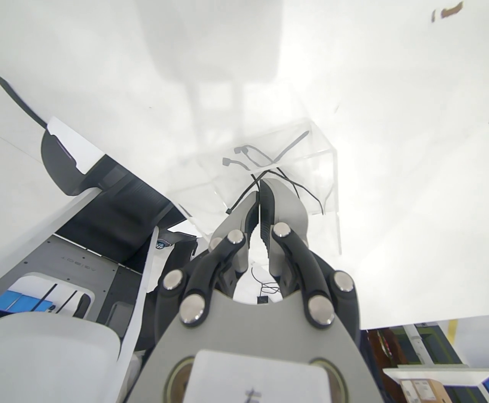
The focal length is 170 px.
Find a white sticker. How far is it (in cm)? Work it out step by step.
Location: (219, 377)
Edges: (190, 376), (327, 376)
Apparent span = 327 - 190 = 137 px
Real span: about 3.4 cm
Distance = focal length * real span / apparent span = 170 * 3.4 / 137 = 4.2 cm
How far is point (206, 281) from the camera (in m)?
0.066
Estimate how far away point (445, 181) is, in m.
0.137
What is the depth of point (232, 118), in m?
0.111
